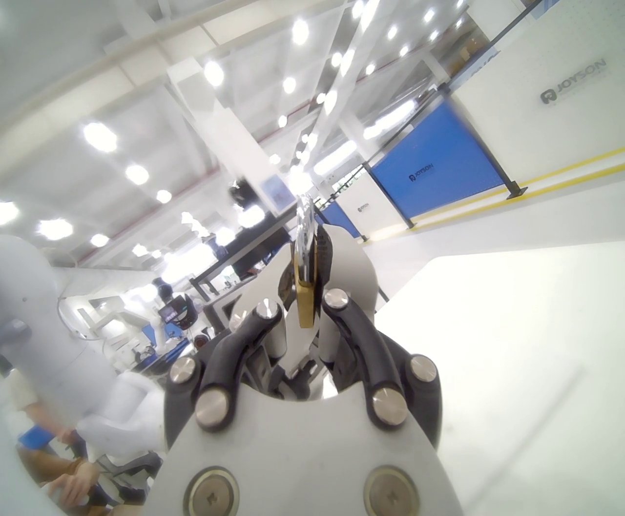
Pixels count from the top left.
**Question:** Does the camera see point 542,44 from a shorter distance than point 176,182?
**Answer:** Yep

**Question:** Does the camera see point 78,318 from a shorter distance than point 495,310?
**Answer:** Nope

**Question:** Does the camera see point 457,297 from a shorter distance than point 78,45?
**Answer:** Yep

**Question:** Where along the depth axis is point 81,317, counting from the camera, in meters? Tell me briefly.
**Answer:** Depth: 4.62 meters.

**Question:** Kindly provide the distance between point 457,297 and point 176,182. I need it in meters. Tell me briefly.
**Answer:** Roughly 5.54 meters.

